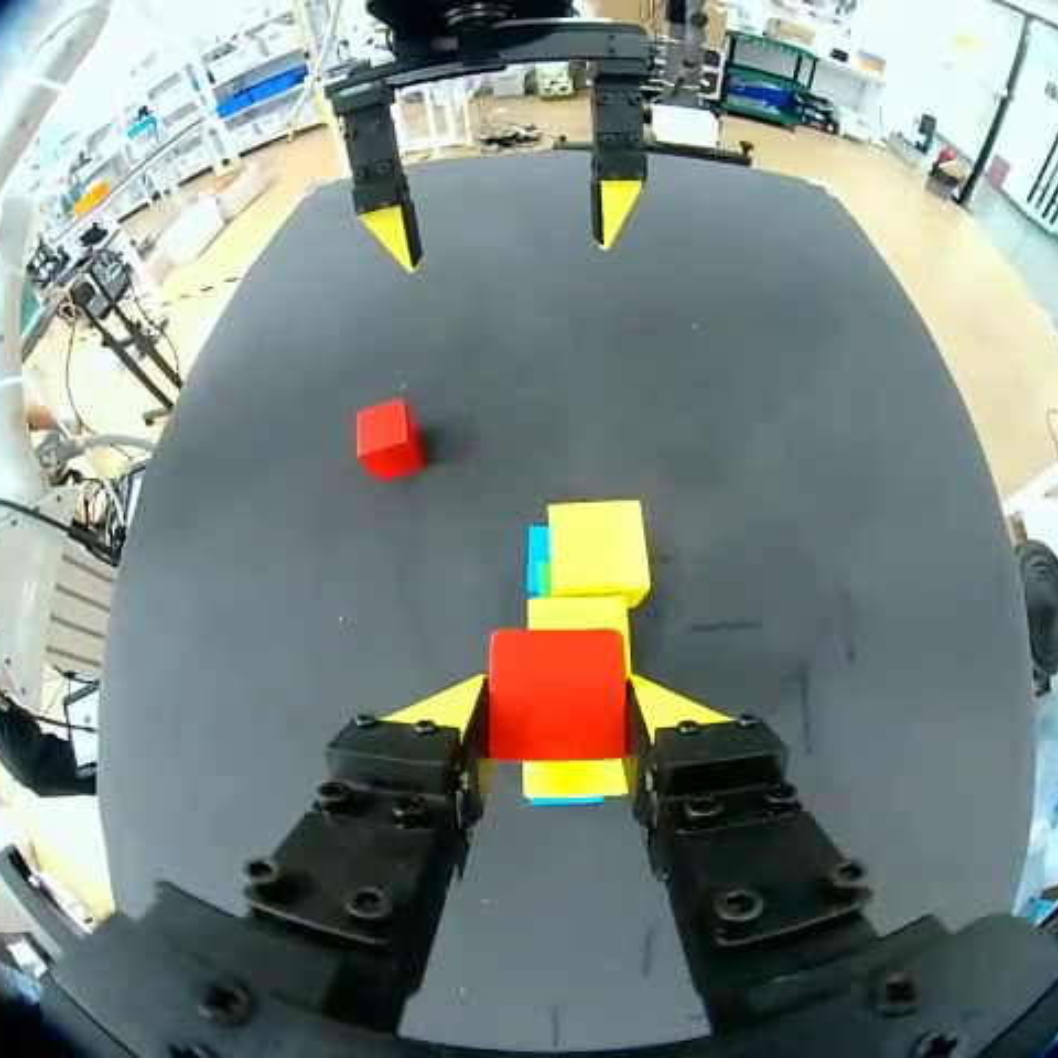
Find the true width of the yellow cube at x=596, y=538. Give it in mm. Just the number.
29
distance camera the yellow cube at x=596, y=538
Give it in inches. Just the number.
5.6
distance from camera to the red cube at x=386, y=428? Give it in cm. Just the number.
23.2
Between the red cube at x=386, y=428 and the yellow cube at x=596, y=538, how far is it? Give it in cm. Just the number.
14.9
